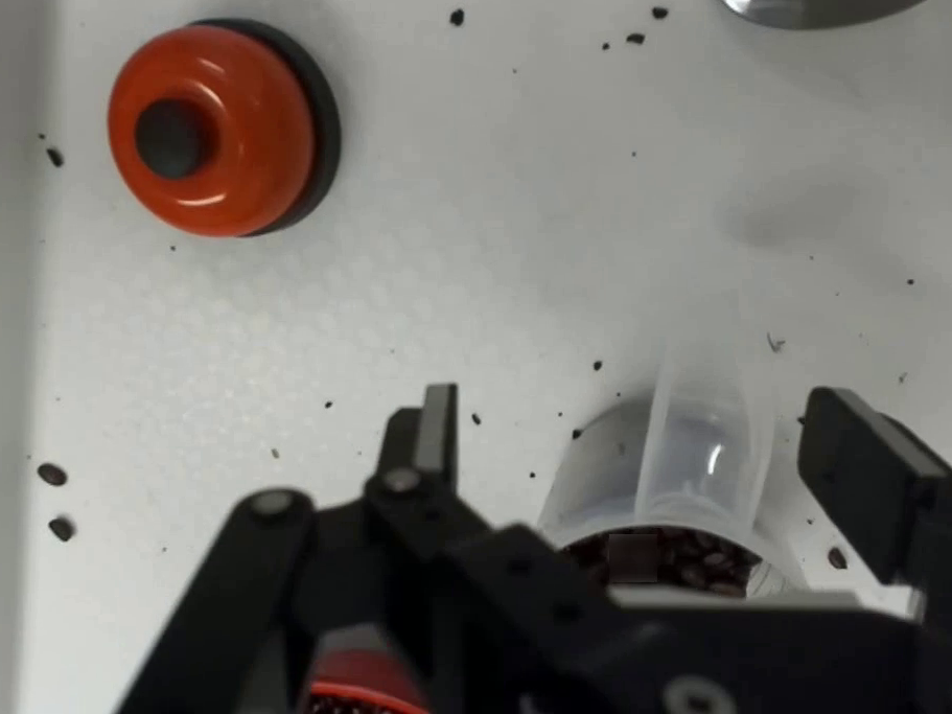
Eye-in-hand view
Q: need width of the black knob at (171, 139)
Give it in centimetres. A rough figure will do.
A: Approximately 2cm
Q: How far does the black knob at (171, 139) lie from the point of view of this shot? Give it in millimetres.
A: Approximately 223mm
